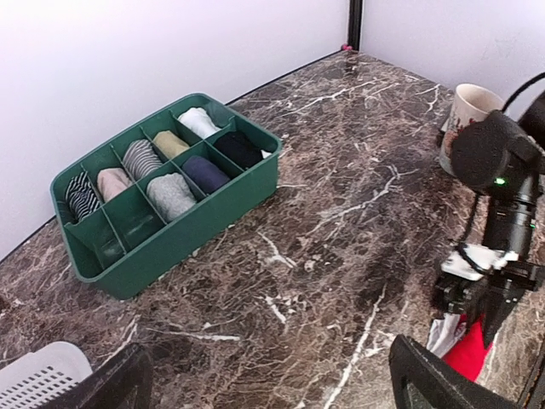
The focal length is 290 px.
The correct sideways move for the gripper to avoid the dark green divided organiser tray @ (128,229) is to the right.
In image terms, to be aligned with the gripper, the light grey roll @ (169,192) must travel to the right.
